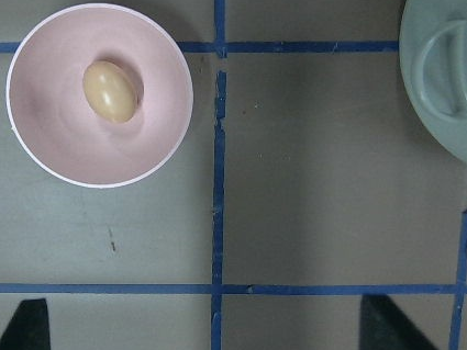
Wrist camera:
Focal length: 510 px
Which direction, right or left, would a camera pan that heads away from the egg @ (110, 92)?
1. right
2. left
1
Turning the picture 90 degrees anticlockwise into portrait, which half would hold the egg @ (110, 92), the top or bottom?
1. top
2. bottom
2
